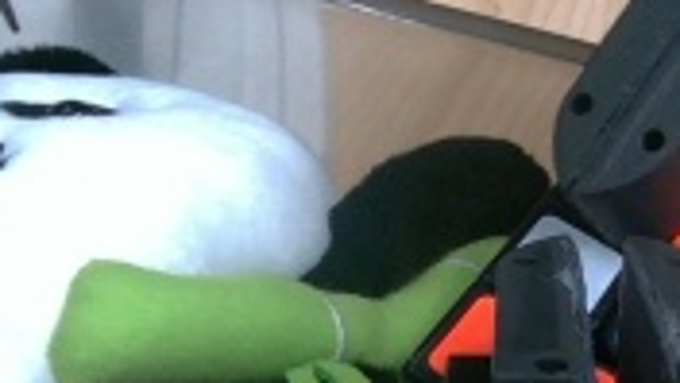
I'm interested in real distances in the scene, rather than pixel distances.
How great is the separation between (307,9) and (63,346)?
0.112 meters

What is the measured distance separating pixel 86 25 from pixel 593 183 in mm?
167

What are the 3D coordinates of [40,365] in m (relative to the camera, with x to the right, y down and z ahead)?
(-0.047, 0.028, 0.145)

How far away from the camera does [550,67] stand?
18.8 centimetres

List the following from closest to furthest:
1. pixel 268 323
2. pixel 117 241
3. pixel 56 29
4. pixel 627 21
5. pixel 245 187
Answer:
pixel 627 21 < pixel 268 323 < pixel 117 241 < pixel 245 187 < pixel 56 29

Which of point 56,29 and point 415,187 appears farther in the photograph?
point 56,29

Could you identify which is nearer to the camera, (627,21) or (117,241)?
(627,21)

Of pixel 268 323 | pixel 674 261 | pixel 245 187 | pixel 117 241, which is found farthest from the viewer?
pixel 245 187

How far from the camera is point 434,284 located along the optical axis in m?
0.161

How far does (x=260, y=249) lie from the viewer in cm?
17.2

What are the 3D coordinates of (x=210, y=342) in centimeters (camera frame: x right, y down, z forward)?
(-1.8, 2.2, 12.8)

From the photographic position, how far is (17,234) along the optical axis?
0.516 feet

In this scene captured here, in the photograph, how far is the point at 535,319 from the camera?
0.081 m

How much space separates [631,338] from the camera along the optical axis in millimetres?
83

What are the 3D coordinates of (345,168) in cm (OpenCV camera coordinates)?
(0.2, -0.5, 20.8)

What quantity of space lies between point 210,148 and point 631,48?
0.098 meters

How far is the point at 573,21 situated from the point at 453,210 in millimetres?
256

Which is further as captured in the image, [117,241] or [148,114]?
[148,114]

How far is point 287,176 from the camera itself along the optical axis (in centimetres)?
19.0

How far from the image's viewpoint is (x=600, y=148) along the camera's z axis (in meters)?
0.105

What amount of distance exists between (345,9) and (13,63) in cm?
9.0

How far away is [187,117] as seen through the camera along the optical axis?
0.632 ft

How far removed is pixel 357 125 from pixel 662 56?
0.109m
